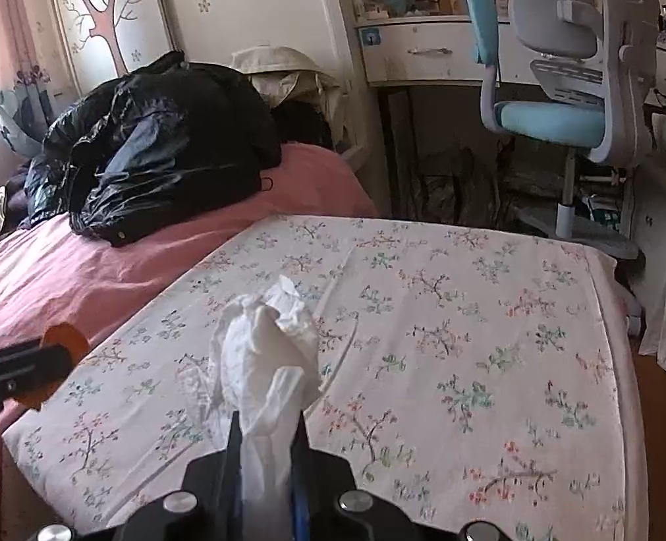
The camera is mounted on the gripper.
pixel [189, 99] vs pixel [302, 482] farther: pixel [189, 99]
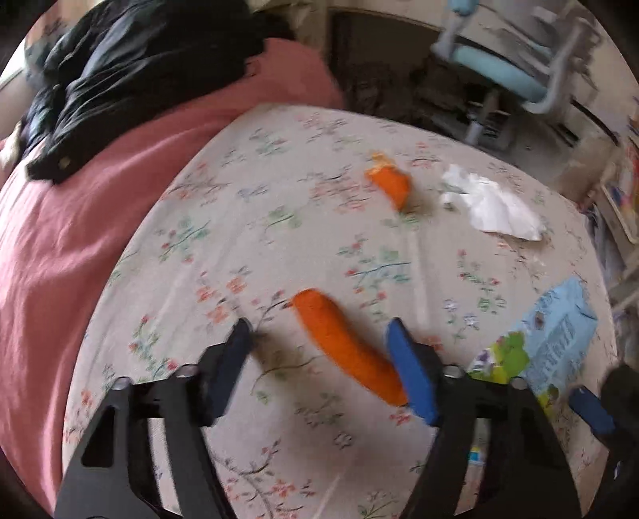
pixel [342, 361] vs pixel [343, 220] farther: pixel [343, 220]
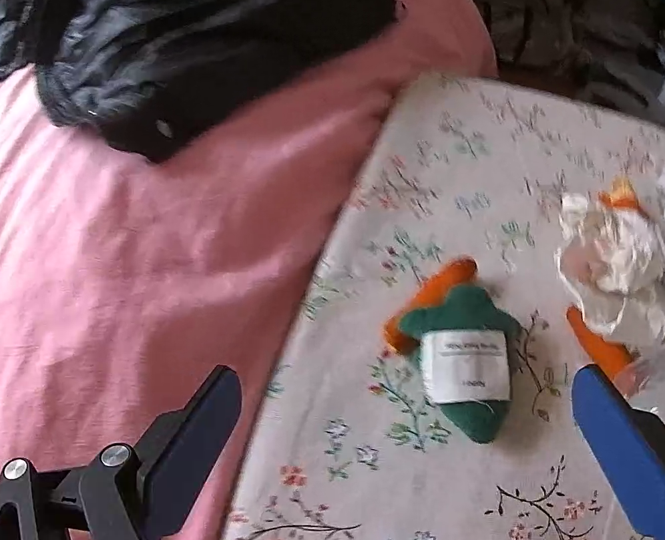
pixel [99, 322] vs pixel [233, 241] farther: pixel [233, 241]
